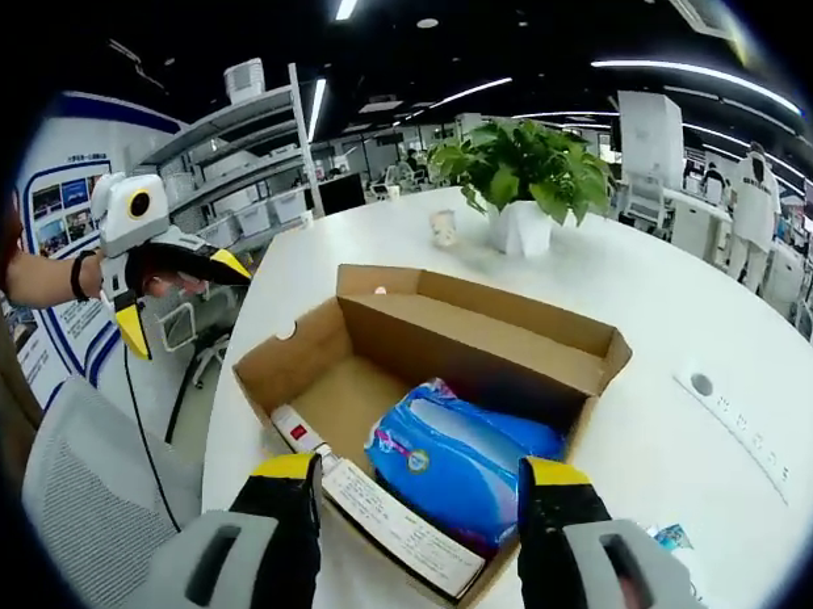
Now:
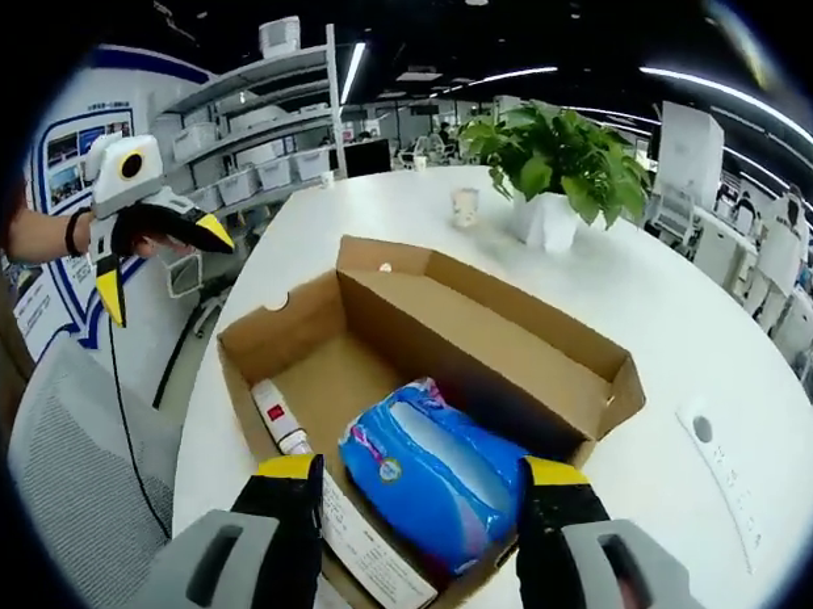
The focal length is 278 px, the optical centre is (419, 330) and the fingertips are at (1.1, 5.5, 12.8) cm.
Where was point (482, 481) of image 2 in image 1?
[507, 454]
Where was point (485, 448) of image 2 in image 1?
[502, 424]
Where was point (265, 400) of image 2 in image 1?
[286, 423]
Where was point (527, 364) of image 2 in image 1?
[524, 350]
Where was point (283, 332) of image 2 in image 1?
[295, 358]
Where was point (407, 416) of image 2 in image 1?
[426, 411]
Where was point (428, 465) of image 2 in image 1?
[454, 449]
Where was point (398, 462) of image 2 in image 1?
[425, 452]
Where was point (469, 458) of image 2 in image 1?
[490, 436]
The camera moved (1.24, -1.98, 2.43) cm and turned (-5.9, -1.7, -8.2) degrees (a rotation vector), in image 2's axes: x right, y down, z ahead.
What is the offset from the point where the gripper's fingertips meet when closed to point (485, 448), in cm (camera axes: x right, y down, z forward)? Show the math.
Same point in image 1: (502, 424)
Lens distortion: small
Corrected for the turn = (502, 424) rotated by (5.9, 1.7, 8.2) degrees = (496, 405)
Parallax in y = 405 - 448 = -43 px
Pixels from centre = 405 - 330 = 75 px
Depth = (focal length * move down - pixels from centre * move ahead) / parallax = (278 * (-1.98) - 75 * 2.43) / (-43) = (-550.44 - 182.25) / (-43) = -732.69 / (-43) = 17.0 cm
Right of the camera: about 4.3 cm
Down from the camera: about 7.9 cm
Offset = (right, down, depth) - fingertips = (4.3, 7.9, 17.0) - (1.1, 5.5, 12.8) = (3.2, 2.4, 4.2) cm
Between the fingers? no
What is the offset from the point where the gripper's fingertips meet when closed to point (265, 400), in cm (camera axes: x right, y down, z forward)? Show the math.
Same point in image 1: (286, 423)
Lens distortion: large, but it has little effect on this depth
Corrected for the turn = (286, 423) rotated by (5.9, 1.7, 8.2) degrees = (290, 373)
Parallax in y = 373 - 400 = -27 px
Pixels from centre = 373 - 330 = 43 px
Depth = (focal length * move down - pixels from centre * move ahead) / parallax = (278 * (-1.98) - 43 * 2.43) / (-27) = (-550.44 - 104.49) / (-27) = -654.93 / (-27) = 24.3 cm
Right of the camera: about -15.6 cm
Down from the camera: about 7.1 cm
Offset = (right, down, depth) - fingertips = (-15.6, 7.1, 24.3) - (1.1, 5.5, 12.8) = (-16.7, 1.6, 11.5) cm
Between the fingers? no
